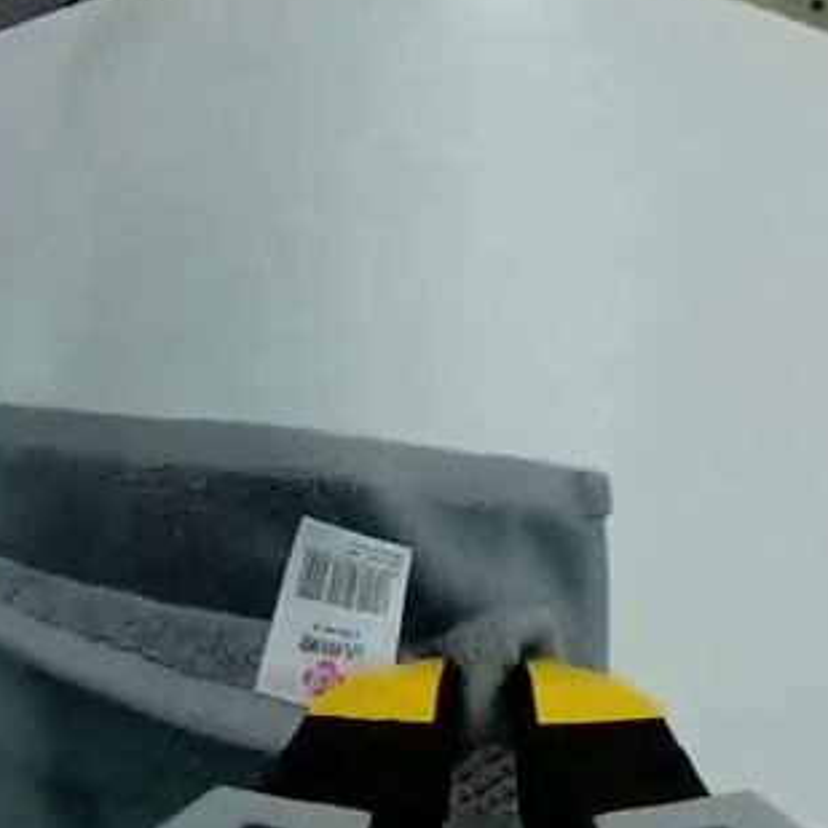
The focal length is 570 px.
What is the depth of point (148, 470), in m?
0.144
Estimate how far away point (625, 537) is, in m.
0.159
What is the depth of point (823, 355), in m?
0.187
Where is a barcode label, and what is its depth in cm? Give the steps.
Position in the image: (338, 582)
Edges: (301, 572), (390, 592)
Span in pixels = sqrt((390 - 301)^2 + (592 - 572)^2) = 91 px
Actual span: about 2.3 cm
Distance from the camera = focal length * actual span / span in pixels = 570 * 2.3 / 91 = 14.4 cm
